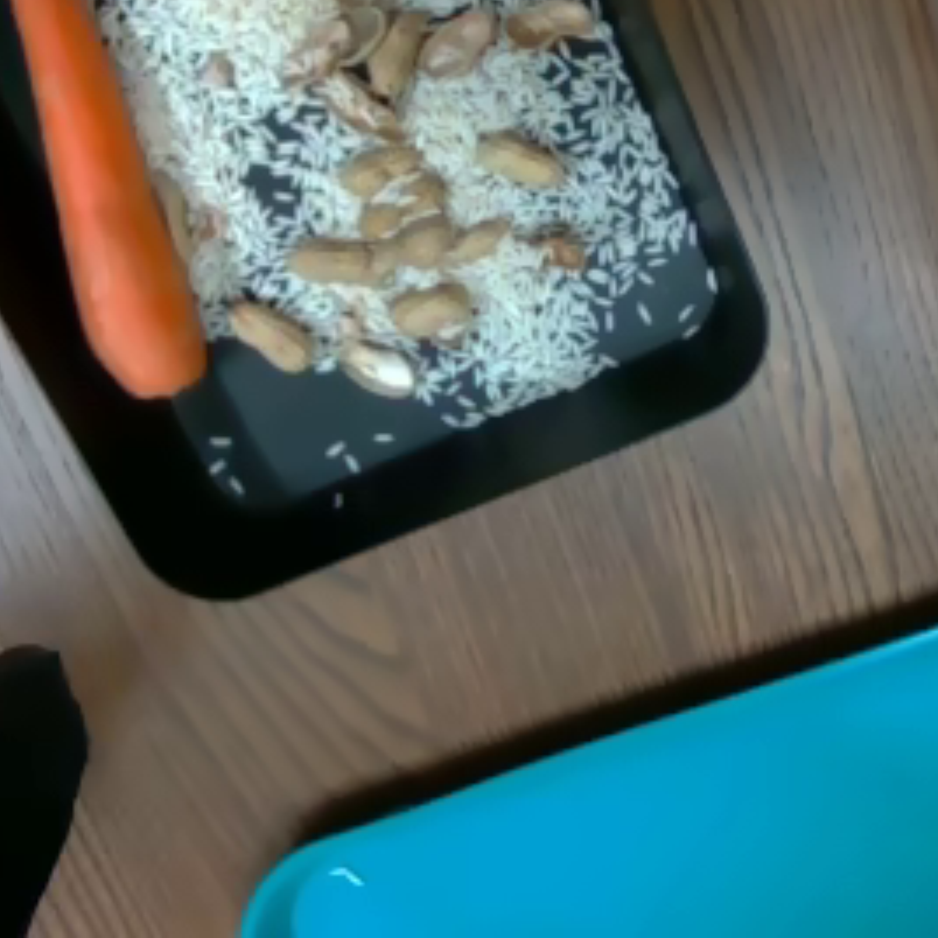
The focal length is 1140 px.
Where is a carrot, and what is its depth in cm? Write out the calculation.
Location: (134, 302)
Opposite edges: (49, 167), (135, 137)
Span in the image = √((135 - 49)² + (167 - 137)²) = 91 px
True span ≈ 2.3 cm
Distance from the camera = focal length × true span / span in the image = 1140 × 2.3 / 91 = 28.8 cm
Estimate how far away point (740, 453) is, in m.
0.354
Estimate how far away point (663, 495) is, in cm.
35.7
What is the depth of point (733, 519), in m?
0.360
